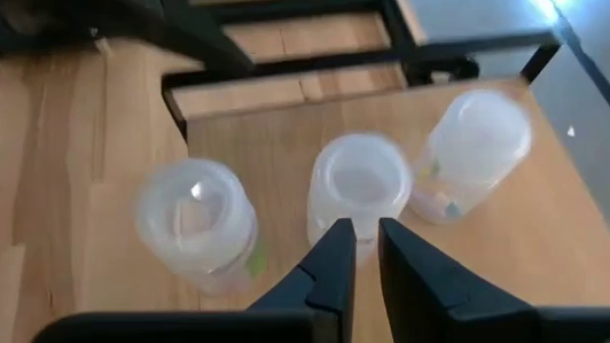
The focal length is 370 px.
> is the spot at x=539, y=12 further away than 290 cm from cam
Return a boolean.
False
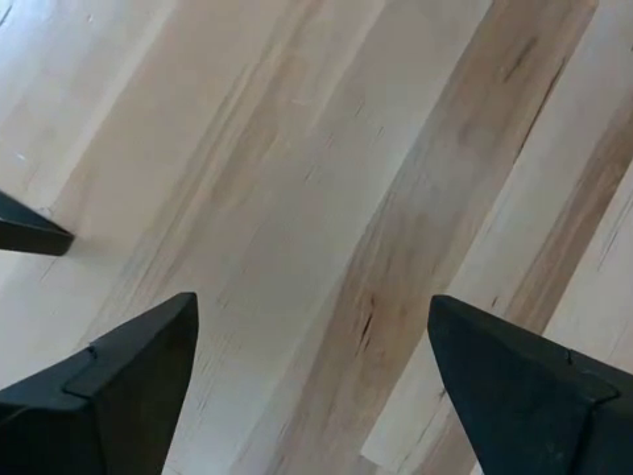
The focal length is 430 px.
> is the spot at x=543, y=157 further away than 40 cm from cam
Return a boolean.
False
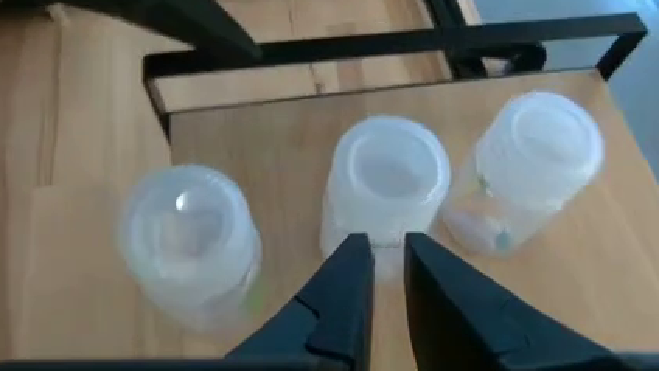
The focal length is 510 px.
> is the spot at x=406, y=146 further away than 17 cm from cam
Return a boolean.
False
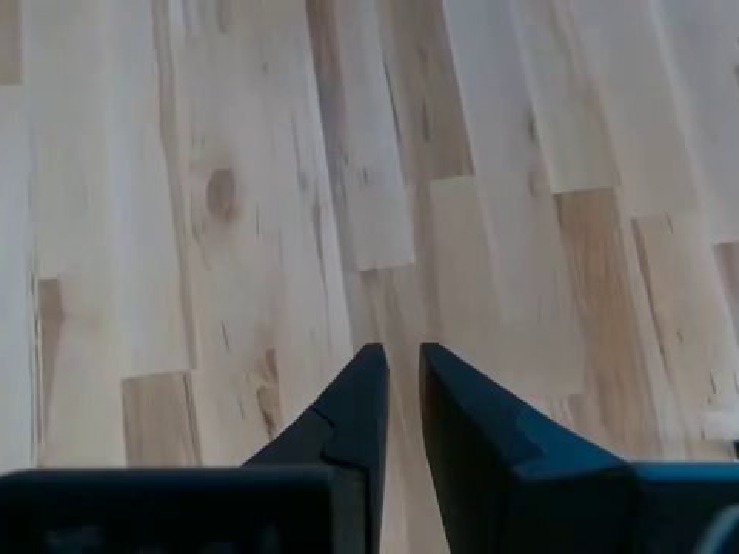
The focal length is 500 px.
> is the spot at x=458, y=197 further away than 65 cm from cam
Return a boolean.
False
